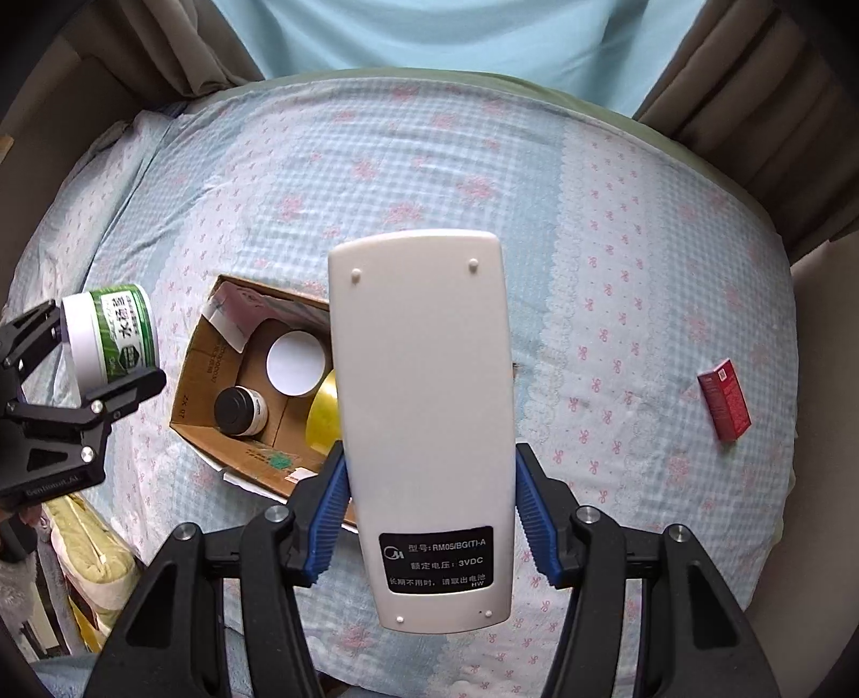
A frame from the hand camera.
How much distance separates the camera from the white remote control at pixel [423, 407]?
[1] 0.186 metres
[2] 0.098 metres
[2] 0.098 metres

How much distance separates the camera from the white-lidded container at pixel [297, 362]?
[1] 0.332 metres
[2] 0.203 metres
[1] 0.332 metres

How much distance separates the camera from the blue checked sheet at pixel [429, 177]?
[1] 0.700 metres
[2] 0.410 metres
[2] 0.410 metres

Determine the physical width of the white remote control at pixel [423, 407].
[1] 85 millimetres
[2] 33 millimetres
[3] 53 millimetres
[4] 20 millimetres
[3] 53 millimetres

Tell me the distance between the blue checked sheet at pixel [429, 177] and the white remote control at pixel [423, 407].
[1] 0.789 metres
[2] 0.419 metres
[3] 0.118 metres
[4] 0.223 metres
[2] 0.419 metres

